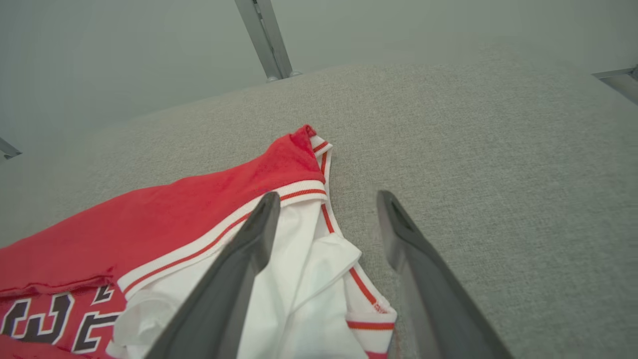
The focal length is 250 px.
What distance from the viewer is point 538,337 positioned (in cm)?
11.6

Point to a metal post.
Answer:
(264, 39)

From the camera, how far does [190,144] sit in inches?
10.96

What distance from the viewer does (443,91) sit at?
9.75 inches

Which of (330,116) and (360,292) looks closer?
(360,292)

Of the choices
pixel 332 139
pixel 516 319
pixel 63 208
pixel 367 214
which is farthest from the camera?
pixel 63 208

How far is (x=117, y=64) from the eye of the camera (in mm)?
605

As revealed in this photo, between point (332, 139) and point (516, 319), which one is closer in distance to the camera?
point (516, 319)

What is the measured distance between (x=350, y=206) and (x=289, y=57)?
552 millimetres

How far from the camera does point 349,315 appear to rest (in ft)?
0.435

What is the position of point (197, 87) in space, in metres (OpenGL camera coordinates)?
(-0.333, 0.247, -0.663)

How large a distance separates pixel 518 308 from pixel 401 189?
0.306ft

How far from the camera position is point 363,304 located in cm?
13.6

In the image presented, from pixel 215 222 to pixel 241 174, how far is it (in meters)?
0.044

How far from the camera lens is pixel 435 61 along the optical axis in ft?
0.962

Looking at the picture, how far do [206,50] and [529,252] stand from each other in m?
0.699

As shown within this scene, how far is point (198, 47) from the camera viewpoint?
0.587 metres

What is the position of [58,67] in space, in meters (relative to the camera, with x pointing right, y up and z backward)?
(-0.680, 0.290, -0.599)
